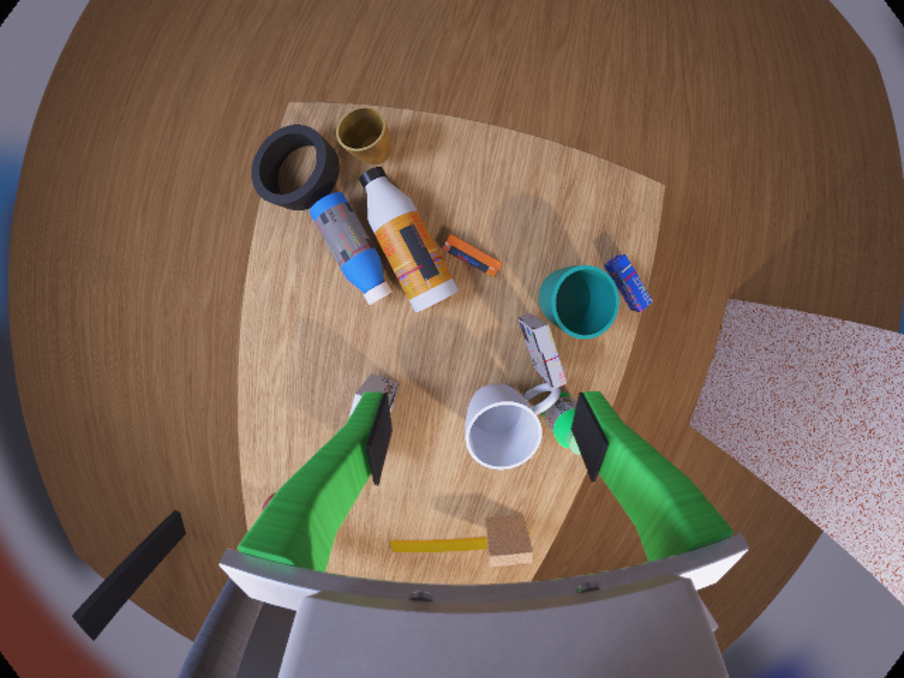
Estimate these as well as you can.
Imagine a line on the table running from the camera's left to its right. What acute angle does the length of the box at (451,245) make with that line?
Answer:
29 degrees.
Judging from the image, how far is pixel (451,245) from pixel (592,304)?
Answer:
18.3 cm.
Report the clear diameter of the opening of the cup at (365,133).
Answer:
4.8 cm.
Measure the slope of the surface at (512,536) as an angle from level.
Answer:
90 degrees.
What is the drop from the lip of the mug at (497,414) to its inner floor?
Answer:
7.2 cm.
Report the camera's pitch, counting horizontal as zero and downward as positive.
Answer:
79 degrees.
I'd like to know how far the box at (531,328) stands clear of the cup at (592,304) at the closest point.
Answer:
1.1 cm.
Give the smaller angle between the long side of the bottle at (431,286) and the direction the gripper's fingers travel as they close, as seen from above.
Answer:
63 degrees.
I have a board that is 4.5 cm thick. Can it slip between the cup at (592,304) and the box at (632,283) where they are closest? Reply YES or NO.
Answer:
NO.
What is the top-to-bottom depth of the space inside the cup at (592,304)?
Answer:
6.5 cm.
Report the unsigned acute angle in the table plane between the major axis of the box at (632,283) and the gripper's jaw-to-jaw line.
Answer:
52 degrees.
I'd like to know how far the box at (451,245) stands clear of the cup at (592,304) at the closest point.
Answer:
5.3 cm.
